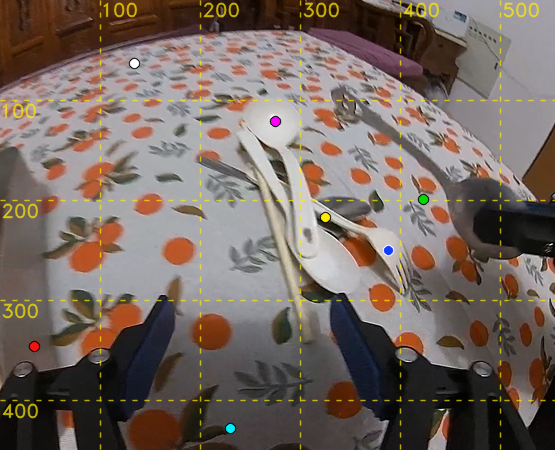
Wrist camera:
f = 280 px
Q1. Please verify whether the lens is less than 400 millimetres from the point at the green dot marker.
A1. yes

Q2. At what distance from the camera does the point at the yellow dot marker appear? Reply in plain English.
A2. 196 millimetres from the camera.

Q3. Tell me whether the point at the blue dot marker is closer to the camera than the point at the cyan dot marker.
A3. no

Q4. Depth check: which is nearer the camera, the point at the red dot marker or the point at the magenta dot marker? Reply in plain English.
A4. The point at the red dot marker is in front.

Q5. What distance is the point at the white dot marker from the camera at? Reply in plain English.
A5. The point at the white dot marker sits about 388 millimetres away.

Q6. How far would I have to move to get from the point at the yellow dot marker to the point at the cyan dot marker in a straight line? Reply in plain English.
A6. Best guess: 145 millimetres.

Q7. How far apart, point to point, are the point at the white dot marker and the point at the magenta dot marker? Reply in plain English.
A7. I'd say 335 millimetres.

